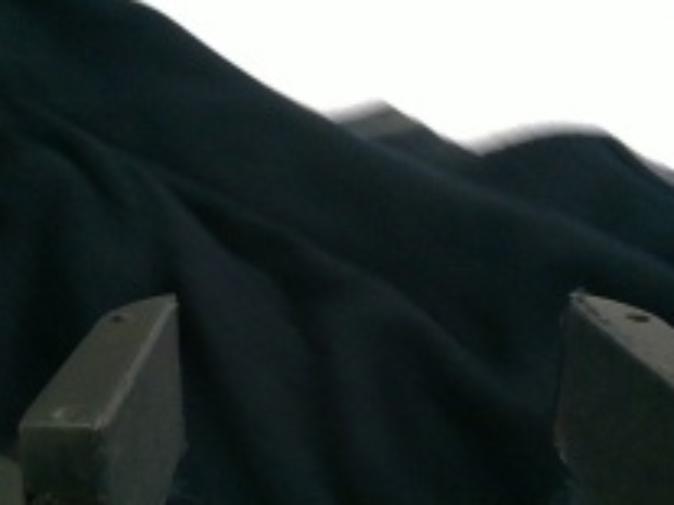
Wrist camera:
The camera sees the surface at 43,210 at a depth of 208 mm.
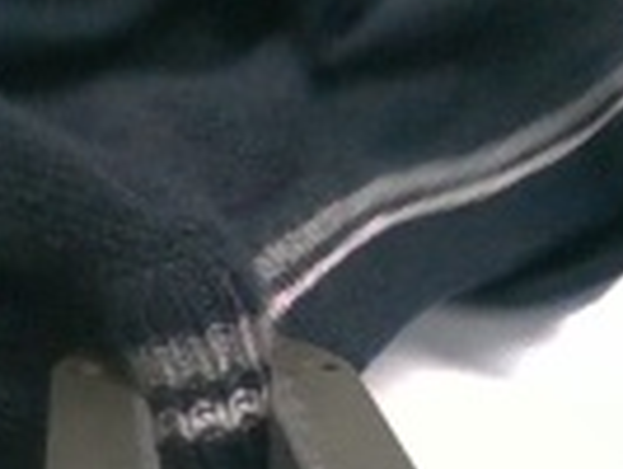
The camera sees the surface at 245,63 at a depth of 210 mm.
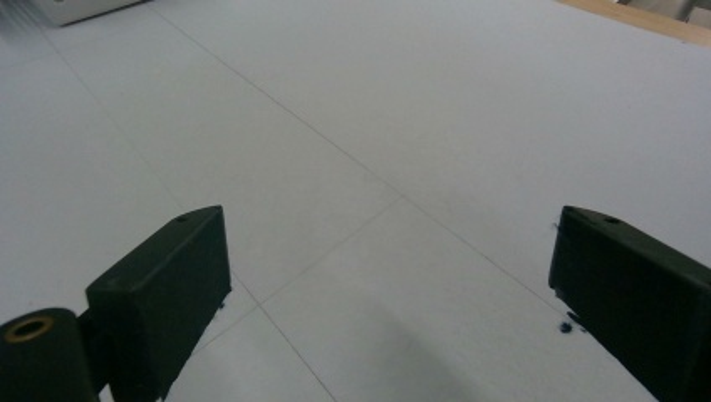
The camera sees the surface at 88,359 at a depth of 59 mm.
